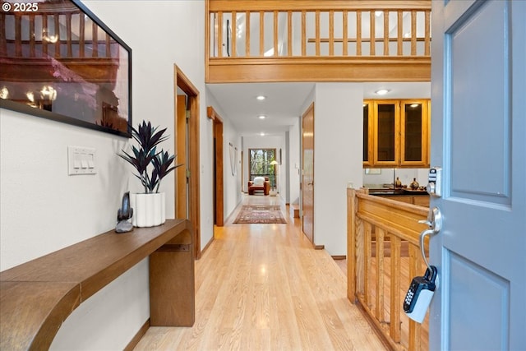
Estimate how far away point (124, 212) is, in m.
1.388
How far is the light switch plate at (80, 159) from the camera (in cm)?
118.9
